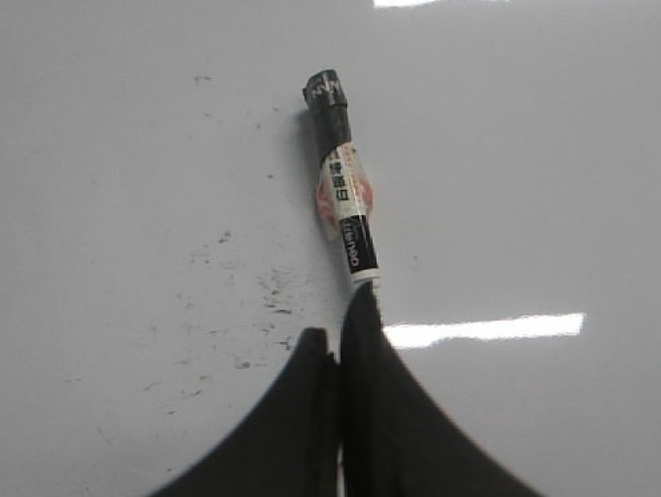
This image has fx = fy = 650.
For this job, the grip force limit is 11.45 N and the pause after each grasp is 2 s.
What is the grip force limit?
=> The grip force limit is 11.45 N.
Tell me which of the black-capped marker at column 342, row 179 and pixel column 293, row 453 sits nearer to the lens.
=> pixel column 293, row 453
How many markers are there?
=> Just one
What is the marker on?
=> The marker is on a smooth, shiny white surface with dark smudges.
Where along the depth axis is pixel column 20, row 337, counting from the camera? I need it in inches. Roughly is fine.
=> 13 inches
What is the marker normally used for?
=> Writing or drawing
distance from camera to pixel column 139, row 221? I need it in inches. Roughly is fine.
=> 14 inches
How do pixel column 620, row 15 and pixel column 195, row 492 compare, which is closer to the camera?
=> pixel column 195, row 492
